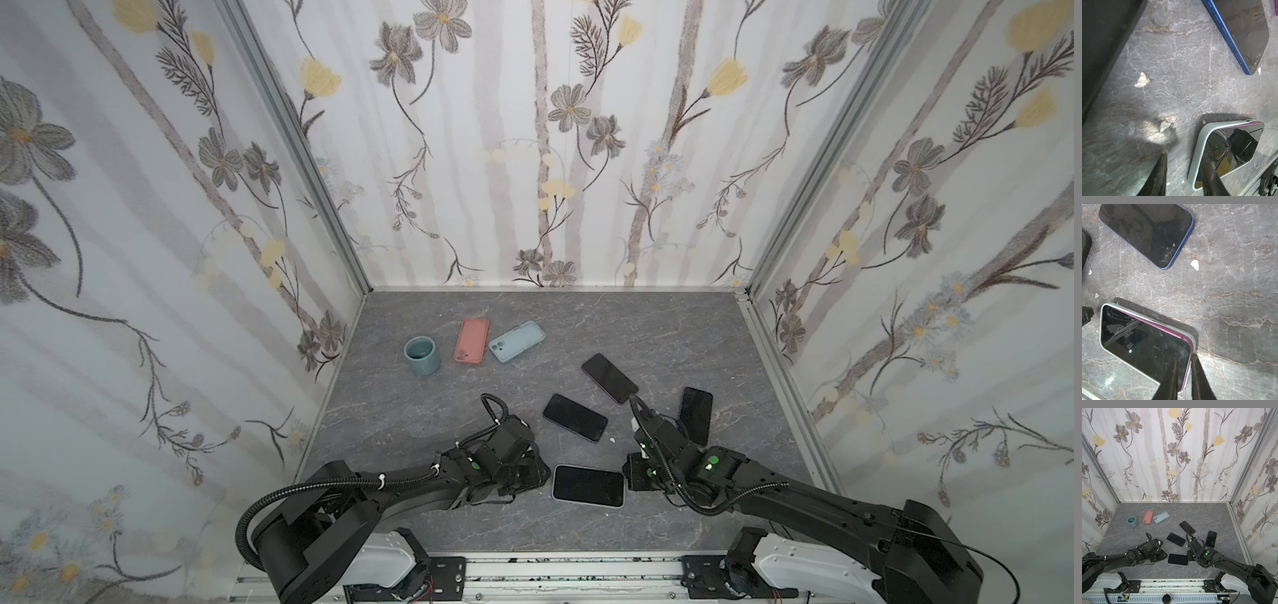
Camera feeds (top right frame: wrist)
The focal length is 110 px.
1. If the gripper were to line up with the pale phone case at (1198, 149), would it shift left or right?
right
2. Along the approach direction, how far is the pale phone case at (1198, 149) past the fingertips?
1.8 centimetres
